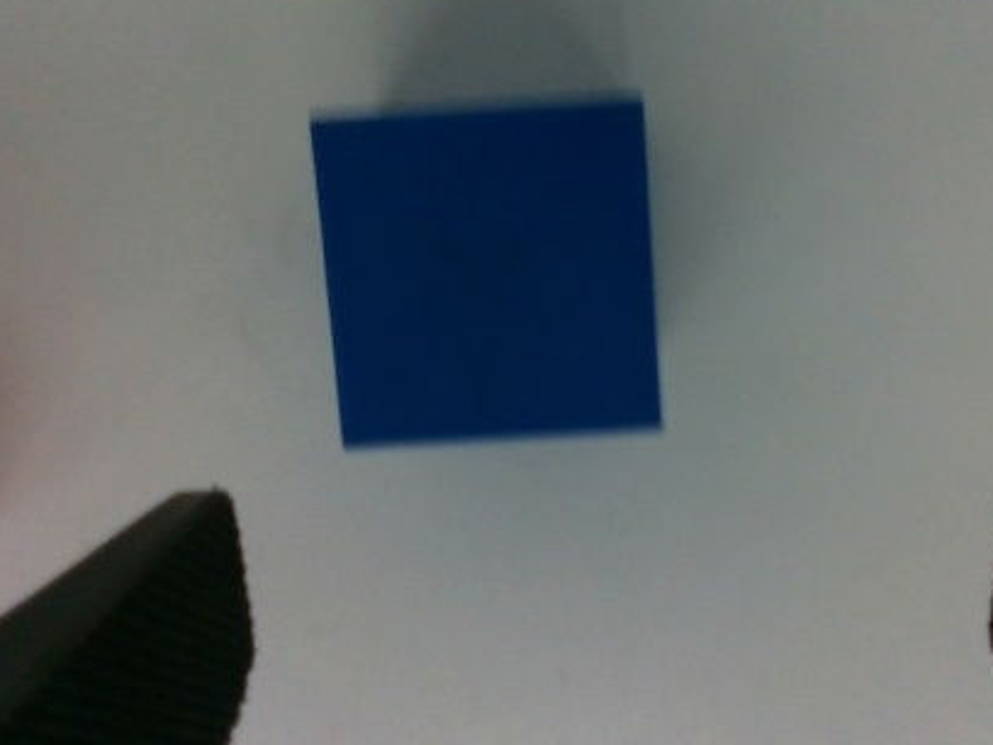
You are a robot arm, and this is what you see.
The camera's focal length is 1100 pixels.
Q1. how much the gripper must go left-right, up-down and front-back for touching the blue cube, in millimetres?
A1. 20 mm to the left; 31 mm up; 57 mm forward.

